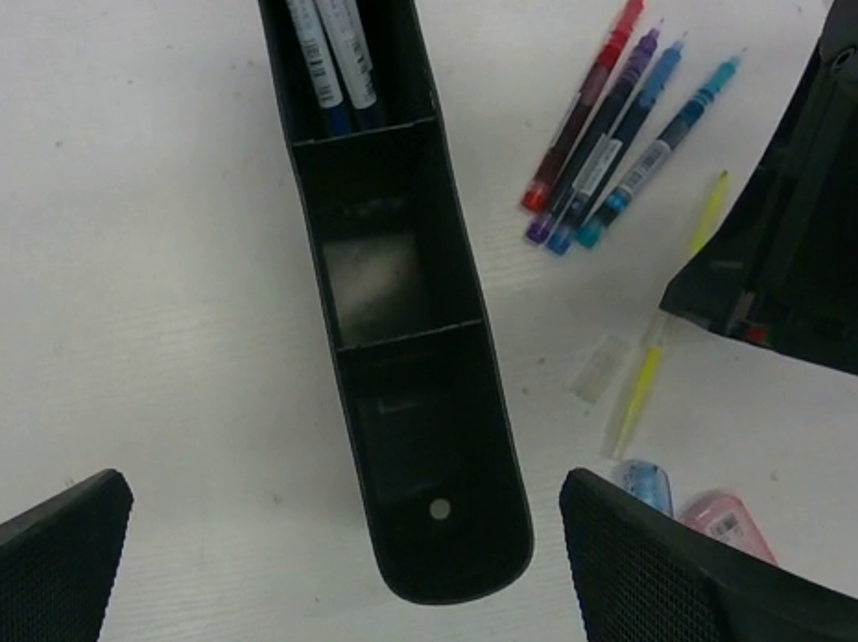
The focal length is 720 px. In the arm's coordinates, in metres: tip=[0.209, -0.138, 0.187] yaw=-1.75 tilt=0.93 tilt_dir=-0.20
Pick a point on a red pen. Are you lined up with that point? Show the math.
Red pen: pixel (583, 102)
Spot straight below the gripper: (340, 488)
Gap right in the picture ≈ 0.111 m
Gap up in the picture ≈ 0.179 m
Picture right, in the arm's axes = (cos(yaw), sin(yaw)) = (cos(-1.75), sin(-1.75)) = (-0.178, -0.984)
Picture up, in the arm's axes = (-sin(yaw), cos(yaw)) = (0.984, -0.178)
Move = gap right * picture right + gap up * picture up = 0.111 * (-0.178, -0.984) + 0.179 * (0.984, -0.178) = (0.156, -0.141) m
Goal = tip + move = (0.209, -0.138) + (0.156, -0.141) = (0.365, -0.279) m
Distance to move = sqrt(0.156^2 + (-0.141)^2) = 0.210 m
Lined up (within 0.02 m)? 0.210 >= 0.02, so no
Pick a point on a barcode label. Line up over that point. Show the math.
Barcode label: pixel (331, 0)
Spot straight below the gripper: (340, 488)
Gap right in the picture ≈ -0.005 m
Gap up in the picture ≈ 0.171 m
Picture right, in the arm's axes = (cos(yaw), sin(yaw)) = (cos(-1.75), sin(-1.75)) = (-0.178, -0.984)
Picture up, in the arm's axes = (-sin(yaw), cos(yaw)) = (0.984, -0.178)
Move = gap right * picture right + gap up * picture up = -0.005 * (-0.178, -0.984) + 0.171 * (0.984, -0.178) = (0.169, -0.026) m
Goal = tip + move = (0.209, -0.138) + (0.169, -0.026) = (0.378, -0.164) m
Distance to move = sqrt(0.169^2 + (-0.026)^2) = 0.171 m
Lined up already (within 0.02 m)? 0.171 >= 0.02, so no
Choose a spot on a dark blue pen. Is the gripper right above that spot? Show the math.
Dark blue pen: pixel (600, 166)
Spot straight below the gripper: (340, 488)
Gap right in the picture ≈ 0.119 m
Gap up in the picture ≈ 0.148 m
Picture right, in the arm's axes = (cos(yaw), sin(yaw)) = (cos(-1.75), sin(-1.75)) = (-0.178, -0.984)
Picture up, in the arm's axes = (-sin(yaw), cos(yaw)) = (0.984, -0.178)
Move = gap right * picture right + gap up * picture up = 0.119 * (-0.178, -0.984) + 0.148 * (0.984, -0.178) = (0.124, -0.143) m
Goal = tip + move = (0.209, -0.138) + (0.124, -0.143) = (0.333, -0.281) m
Distance to move = sqrt(0.124^2 + (-0.143)^2) = 0.189 m
Lined up (within 0.02 m)? 0.189 >= 0.02, so no
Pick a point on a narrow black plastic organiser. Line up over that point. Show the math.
Narrow black plastic organiser: pixel (392, 255)
Spot straight below the gripper: (340, 488)
Gap right in the picture ≈ 0.023 m
Gap up in the picture ≈ 0.106 m
Picture right, in the arm's axes = (cos(yaw), sin(yaw)) = (cos(-1.75), sin(-1.75)) = (-0.178, -0.984)
Picture up, in the arm's axes = (-sin(yaw), cos(yaw)) = (0.984, -0.178)
Move = gap right * picture right + gap up * picture up = 0.023 * (-0.178, -0.984) + 0.106 * (0.984, -0.178) = (0.100, -0.041) m
Goal = tip + move = (0.209, -0.138) + (0.100, -0.041) = (0.309, -0.179) m
Distance to move = sqrt(0.100^2 + (-0.041)^2) = 0.108 m
Lined up already (within 0.02 m)? 0.108 >= 0.02, so no
